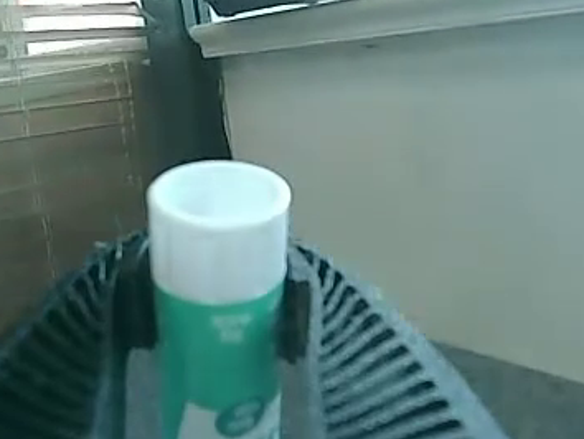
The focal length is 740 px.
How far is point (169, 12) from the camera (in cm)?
65.2
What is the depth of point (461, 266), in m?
0.512
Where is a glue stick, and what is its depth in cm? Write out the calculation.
Position in the image: (216, 375)
Edge pixels: (157, 332), (277, 332)
Size in the image = 277 - 157 = 120 px
Physical size: about 1.9 cm
Depth = focal length * physical size / size in the image = 740 * 1.9 / 120 = 11.7 cm
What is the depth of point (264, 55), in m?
0.604
